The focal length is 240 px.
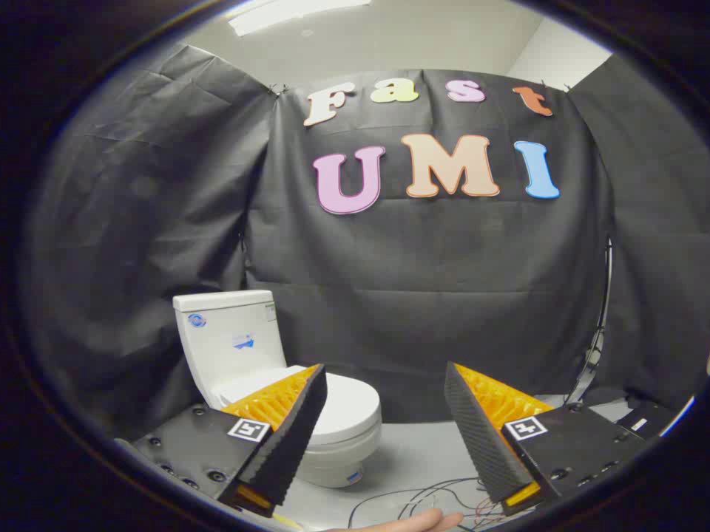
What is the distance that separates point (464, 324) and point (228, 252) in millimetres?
1019

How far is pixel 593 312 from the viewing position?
1.992 feet

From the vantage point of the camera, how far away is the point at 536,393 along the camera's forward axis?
2.251 ft

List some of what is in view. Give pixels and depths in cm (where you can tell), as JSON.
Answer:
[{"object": "loose cables", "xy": [423, 496]}, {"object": "toilet", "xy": [260, 376], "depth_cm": 68.7}]

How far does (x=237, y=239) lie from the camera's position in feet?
3.38

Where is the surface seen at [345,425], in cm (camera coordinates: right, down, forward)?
(-3.5, 36.6, 39.0)

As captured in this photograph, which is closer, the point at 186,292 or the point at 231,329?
the point at 231,329

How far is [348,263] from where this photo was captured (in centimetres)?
91.0

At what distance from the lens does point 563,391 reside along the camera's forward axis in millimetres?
645

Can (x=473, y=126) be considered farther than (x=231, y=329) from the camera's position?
Yes

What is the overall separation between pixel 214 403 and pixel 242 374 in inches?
6.15

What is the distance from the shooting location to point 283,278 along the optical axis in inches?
39.87

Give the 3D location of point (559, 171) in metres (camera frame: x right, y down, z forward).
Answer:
(0.802, -0.465, 0.648)

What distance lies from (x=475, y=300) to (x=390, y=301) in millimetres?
306

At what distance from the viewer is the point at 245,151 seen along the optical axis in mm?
980

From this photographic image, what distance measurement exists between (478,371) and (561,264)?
0.57m

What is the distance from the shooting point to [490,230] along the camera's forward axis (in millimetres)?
753

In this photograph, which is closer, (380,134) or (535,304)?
(535,304)
